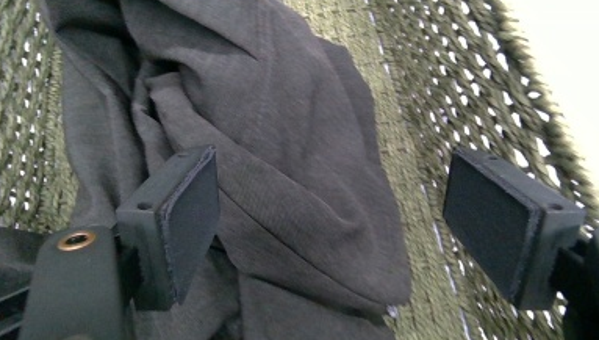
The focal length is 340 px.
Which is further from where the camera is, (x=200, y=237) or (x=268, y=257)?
(x=268, y=257)

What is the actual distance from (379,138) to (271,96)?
116mm

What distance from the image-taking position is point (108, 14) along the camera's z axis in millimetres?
150

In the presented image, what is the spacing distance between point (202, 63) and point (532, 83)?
0.130m

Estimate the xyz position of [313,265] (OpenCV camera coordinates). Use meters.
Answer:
(0.006, 0.040, 0.142)

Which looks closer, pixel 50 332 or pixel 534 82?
pixel 50 332

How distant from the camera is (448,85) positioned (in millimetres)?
186

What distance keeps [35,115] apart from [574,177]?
293mm

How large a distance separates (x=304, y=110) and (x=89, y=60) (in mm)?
97

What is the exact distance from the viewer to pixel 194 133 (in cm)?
13.2

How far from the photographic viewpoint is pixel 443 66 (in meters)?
0.188

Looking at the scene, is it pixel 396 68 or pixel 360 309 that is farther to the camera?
pixel 396 68

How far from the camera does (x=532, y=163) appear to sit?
134 millimetres

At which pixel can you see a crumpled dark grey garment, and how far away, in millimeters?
(285, 160), 150 millimeters

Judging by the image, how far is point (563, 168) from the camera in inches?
4.73

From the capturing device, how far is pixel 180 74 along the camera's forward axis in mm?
144

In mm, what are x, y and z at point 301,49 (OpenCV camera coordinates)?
(1, -59, 167)

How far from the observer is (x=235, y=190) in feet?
0.432
